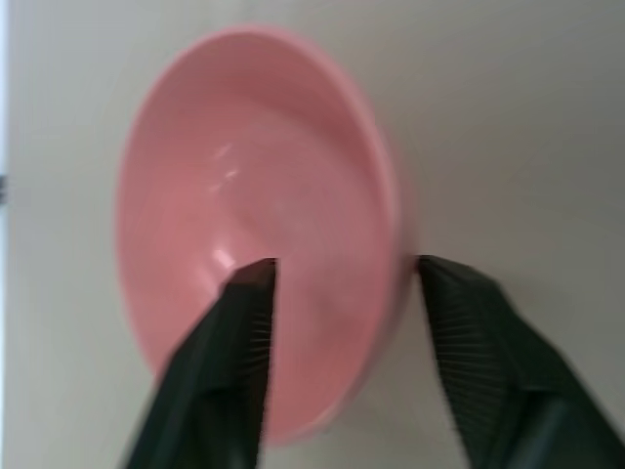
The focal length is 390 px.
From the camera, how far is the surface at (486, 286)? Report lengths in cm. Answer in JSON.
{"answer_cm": 7.7}
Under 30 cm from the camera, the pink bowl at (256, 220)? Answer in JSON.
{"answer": true}
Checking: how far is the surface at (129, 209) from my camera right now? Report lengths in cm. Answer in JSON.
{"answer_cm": 16.7}
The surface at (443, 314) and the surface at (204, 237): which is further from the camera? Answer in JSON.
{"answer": "surface at (204, 237)"}
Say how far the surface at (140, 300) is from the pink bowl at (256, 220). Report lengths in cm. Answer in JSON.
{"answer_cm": 6.2}
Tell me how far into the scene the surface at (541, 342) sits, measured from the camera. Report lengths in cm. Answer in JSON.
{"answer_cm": 6.6}
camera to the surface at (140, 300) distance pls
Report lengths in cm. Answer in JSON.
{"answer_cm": 16.8}
